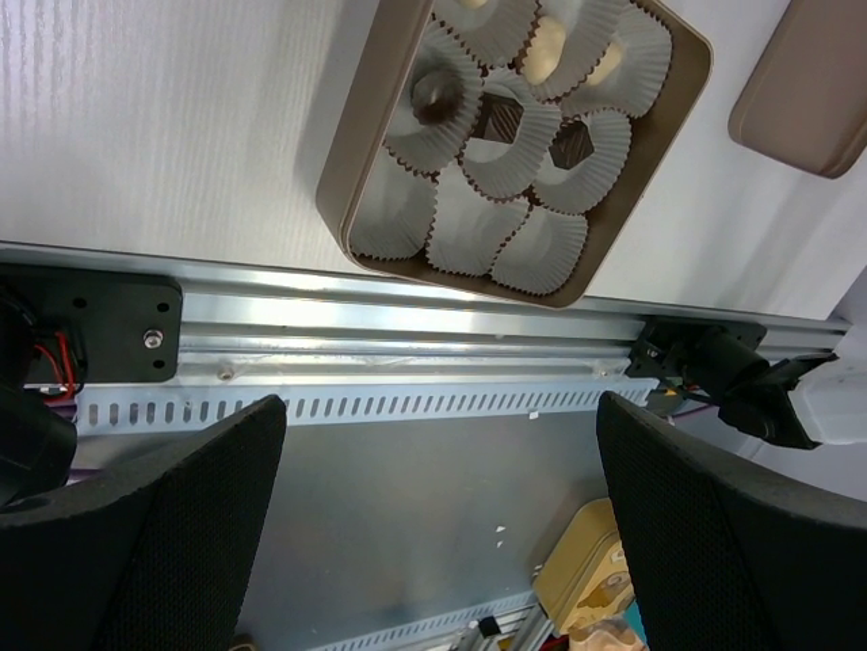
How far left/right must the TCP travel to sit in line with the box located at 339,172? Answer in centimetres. left: 5.3 centimetres
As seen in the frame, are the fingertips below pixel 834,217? yes
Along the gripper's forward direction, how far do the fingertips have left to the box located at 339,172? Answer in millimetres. 168 millimetres
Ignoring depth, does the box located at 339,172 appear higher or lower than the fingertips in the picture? higher
